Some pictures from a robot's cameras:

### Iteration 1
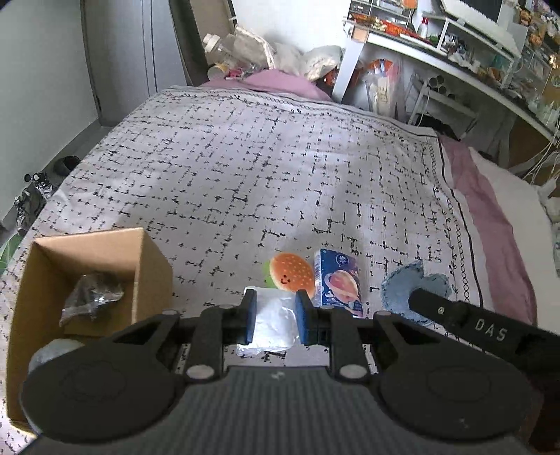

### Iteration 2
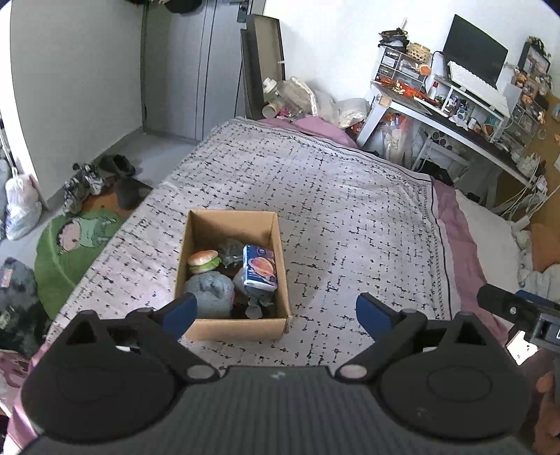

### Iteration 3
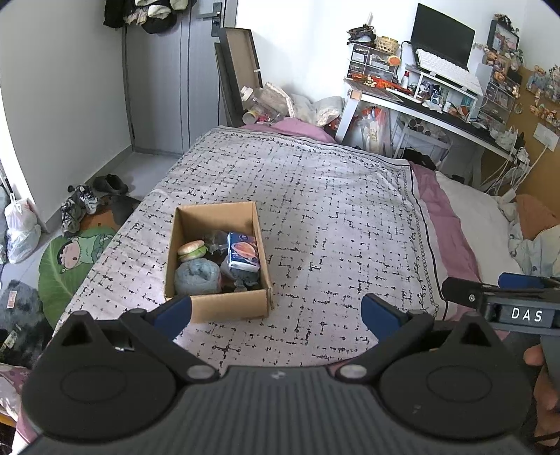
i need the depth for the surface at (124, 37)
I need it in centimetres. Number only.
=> 108.1
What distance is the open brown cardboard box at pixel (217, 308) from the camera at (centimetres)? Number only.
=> 36.2
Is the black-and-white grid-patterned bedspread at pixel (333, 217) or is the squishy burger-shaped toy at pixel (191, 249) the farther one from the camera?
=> black-and-white grid-patterned bedspread
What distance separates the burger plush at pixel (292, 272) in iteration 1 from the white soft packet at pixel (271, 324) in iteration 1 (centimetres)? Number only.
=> 13.0
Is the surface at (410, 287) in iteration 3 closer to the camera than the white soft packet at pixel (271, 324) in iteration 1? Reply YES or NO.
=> NO
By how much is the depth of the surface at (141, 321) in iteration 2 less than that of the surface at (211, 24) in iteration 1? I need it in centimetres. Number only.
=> 60.5
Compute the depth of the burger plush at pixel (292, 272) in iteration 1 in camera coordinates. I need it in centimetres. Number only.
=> 25.9
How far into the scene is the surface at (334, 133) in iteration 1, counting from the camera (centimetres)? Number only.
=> 49.8
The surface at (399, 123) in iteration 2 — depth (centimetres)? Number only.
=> 104.6
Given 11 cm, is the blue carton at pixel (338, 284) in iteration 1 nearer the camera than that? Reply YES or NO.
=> NO
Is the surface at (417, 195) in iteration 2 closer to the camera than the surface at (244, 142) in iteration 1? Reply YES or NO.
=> NO
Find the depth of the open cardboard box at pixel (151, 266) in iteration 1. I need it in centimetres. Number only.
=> 20.7
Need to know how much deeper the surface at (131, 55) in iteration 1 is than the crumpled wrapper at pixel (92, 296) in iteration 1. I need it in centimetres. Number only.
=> 76.2
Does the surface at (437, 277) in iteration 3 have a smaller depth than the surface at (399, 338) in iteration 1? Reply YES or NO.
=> NO
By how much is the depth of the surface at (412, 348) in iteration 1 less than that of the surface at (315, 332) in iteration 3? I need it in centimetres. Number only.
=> 33.6
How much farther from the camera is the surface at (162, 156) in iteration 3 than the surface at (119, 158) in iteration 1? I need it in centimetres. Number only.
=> 123.4
